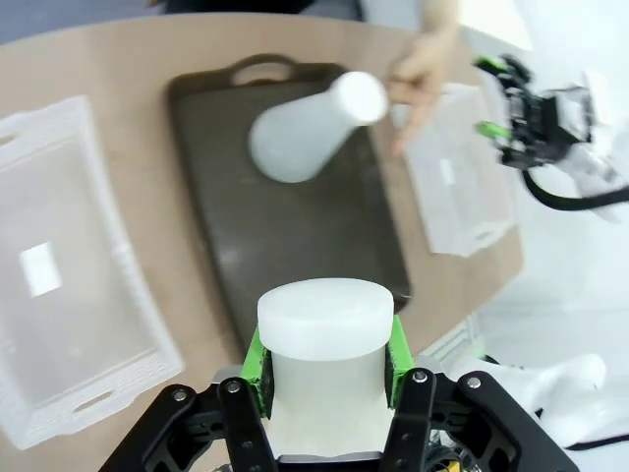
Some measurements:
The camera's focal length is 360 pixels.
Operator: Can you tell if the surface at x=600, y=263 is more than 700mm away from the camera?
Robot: yes
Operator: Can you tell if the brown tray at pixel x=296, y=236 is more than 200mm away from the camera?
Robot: yes
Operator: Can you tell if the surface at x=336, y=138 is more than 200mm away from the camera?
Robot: yes
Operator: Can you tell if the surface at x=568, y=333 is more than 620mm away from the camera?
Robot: yes
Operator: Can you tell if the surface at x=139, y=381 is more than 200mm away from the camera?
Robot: yes
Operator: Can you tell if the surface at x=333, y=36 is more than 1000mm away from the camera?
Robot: no
